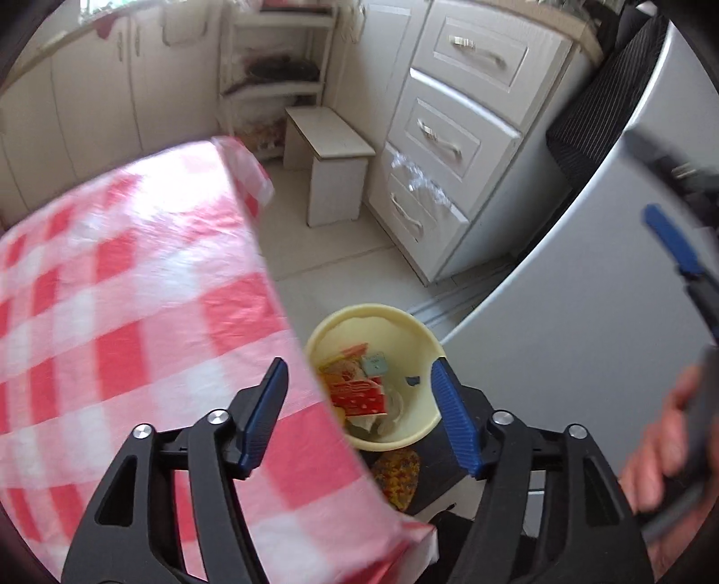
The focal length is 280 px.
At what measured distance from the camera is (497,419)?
71 mm

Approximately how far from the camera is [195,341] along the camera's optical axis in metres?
0.18

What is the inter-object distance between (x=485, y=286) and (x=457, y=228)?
40.8cm

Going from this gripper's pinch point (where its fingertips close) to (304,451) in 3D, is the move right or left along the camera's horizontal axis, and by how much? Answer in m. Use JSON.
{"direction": "left", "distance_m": 0.033}

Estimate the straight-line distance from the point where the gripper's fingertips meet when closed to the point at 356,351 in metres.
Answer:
0.38

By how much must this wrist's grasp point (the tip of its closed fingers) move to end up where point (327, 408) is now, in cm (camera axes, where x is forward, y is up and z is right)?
(4.2, -4.2, -1.9)

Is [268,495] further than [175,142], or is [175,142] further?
[175,142]

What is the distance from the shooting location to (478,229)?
0.59m

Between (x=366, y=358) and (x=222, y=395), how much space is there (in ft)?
1.23

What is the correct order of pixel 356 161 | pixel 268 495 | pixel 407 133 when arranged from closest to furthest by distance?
pixel 268 495
pixel 407 133
pixel 356 161

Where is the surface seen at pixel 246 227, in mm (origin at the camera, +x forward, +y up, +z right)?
(244, 62, -106)

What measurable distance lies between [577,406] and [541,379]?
8.0 cm

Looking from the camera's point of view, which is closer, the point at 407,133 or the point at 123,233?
the point at 123,233

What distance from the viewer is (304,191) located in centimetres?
94.7

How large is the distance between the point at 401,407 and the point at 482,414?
17.51 inches

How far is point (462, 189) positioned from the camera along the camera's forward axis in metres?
0.53

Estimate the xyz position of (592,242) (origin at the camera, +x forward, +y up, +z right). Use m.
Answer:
(0.226, 0.057, 0.265)

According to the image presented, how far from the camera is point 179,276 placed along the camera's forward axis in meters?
0.20

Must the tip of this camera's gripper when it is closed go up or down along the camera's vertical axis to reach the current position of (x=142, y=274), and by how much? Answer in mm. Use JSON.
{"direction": "up", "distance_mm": 52}

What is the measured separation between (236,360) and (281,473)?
0.270 feet

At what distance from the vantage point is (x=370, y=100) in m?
0.67

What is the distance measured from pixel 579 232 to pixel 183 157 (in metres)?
0.51

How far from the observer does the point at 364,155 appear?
0.71 m

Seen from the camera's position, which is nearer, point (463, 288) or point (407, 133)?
point (407, 133)

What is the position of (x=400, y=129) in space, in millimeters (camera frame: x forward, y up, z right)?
(620, 421, 109)

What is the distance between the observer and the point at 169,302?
0.19 meters

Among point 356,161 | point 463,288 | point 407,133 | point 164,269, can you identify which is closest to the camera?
point 164,269
